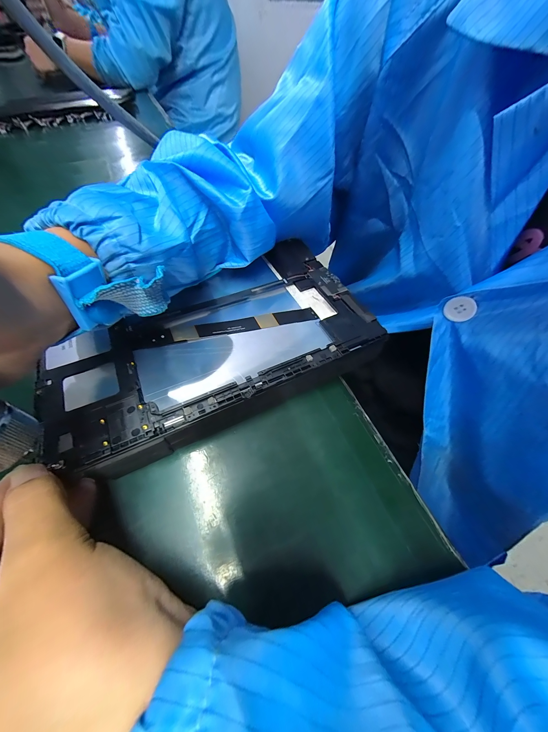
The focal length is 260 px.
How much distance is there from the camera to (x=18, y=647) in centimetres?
6.9

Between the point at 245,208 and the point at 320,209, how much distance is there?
0.089m

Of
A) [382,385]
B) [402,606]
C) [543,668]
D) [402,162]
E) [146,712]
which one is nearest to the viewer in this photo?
[146,712]

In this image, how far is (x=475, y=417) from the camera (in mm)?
212

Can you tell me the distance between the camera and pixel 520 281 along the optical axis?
0.146 m

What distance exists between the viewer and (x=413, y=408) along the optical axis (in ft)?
0.969

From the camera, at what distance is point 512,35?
117mm

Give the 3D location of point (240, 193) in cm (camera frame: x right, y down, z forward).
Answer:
(-2.5, -12.5, 18.6)

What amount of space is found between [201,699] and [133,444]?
11.2 centimetres

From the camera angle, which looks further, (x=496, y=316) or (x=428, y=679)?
(x=496, y=316)

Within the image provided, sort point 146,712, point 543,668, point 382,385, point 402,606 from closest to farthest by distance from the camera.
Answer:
1. point 146,712
2. point 543,668
3. point 402,606
4. point 382,385

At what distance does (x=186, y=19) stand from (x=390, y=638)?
126.5 centimetres

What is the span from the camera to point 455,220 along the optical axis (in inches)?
6.66

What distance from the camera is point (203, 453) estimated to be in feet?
0.560

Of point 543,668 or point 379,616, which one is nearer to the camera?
point 543,668

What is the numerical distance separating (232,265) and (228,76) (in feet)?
3.488

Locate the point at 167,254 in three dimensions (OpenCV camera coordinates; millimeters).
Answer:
(-62, -64, 148)

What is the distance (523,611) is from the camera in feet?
0.340

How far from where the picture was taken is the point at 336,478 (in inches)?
6.59

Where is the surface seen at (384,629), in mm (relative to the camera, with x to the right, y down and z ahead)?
(49, 115, 112)

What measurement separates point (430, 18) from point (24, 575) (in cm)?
32.4

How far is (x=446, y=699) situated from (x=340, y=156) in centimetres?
31.5

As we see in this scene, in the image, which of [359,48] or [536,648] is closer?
[536,648]
